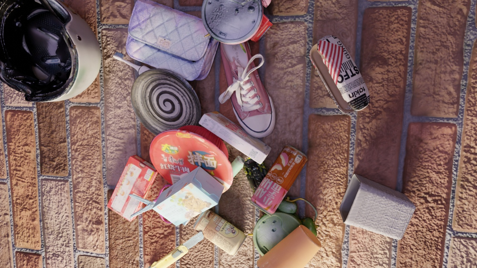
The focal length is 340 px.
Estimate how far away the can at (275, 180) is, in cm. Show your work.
Opposite edges: (297, 149), (259, 209)
Physical size ≈ 15.0 cm
Apparent size = sqrt((297 - 259)^2 + (209 - 149)^2) = 71 px
Distance from the camera = focal length * physical size / apparent size = 340 * 15.0 / 71 = 71.8 cm
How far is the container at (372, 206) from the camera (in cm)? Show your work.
Opposite edges: (344, 194), (409, 221)
Physical size ≈ 14.3 cm
Apparent size = sqrt((409 - 344)^2 + (221 - 194)^2) = 70 px
Distance from the camera = focal length * physical size / apparent size = 340 * 14.3 / 70 = 69.5 cm
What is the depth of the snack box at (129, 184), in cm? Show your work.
Opposite edges: (145, 161), (120, 215)
Physical size ≈ 14.9 cm
Apparent size = sqrt((145 - 120)^2 + (215 - 161)^2) = 60 px
Distance from the camera = focal length * physical size / apparent size = 340 * 14.9 / 60 = 84.4 cm
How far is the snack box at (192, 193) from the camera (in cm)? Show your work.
Opposite edges: (163, 216), (216, 179)
Physical size ≈ 14.2 cm
Apparent size = sqrt((216 - 163)^2 + (216 - 179)^2) = 65 px
Distance from the camera = focal length * physical size / apparent size = 340 * 14.2 / 65 = 74.3 cm
